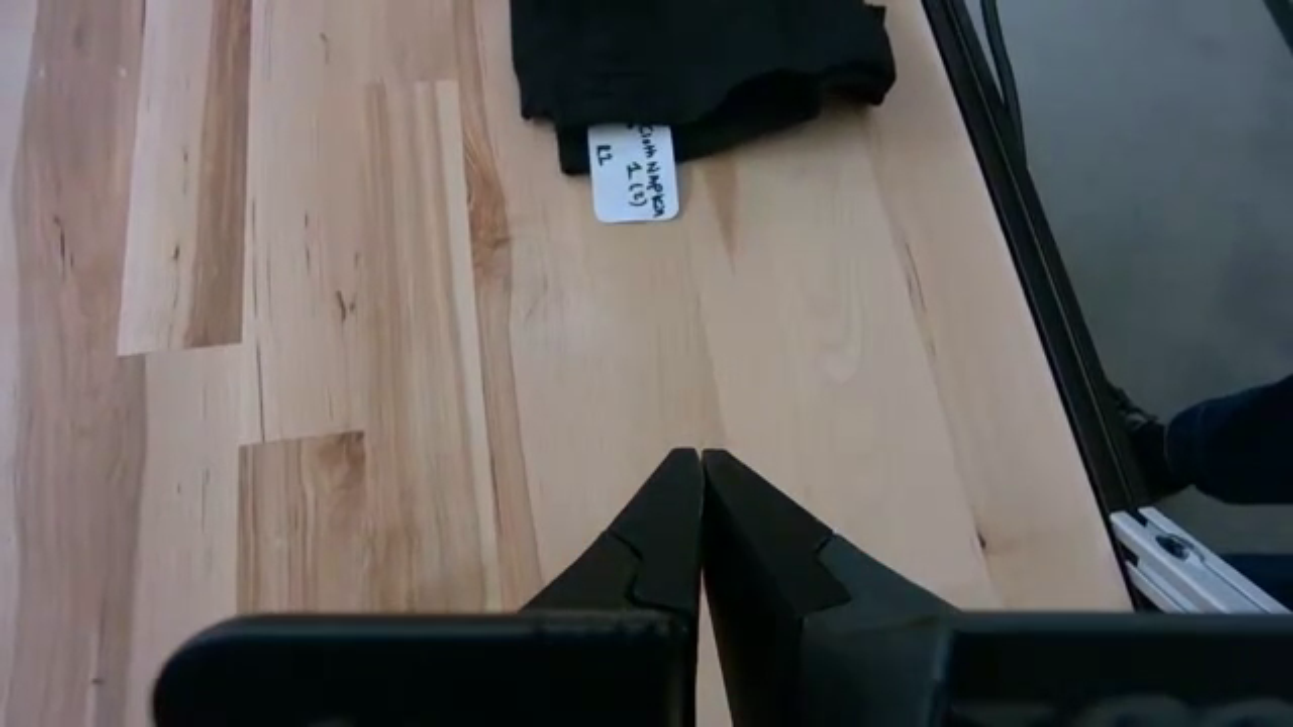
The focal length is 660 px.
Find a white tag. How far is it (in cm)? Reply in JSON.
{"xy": [631, 148], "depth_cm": 27.6}
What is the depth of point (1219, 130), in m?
1.383
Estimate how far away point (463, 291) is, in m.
0.257
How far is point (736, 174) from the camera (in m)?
0.282
